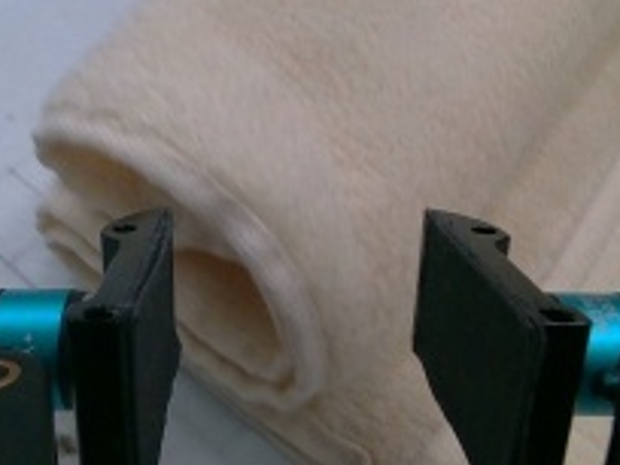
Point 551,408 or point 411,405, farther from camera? point 411,405
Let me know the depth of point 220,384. 14.7cm
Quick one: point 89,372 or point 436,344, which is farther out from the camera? point 436,344
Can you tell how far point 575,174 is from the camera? 20.1cm
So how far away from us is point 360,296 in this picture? 11.2cm
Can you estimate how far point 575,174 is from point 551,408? 14.0cm
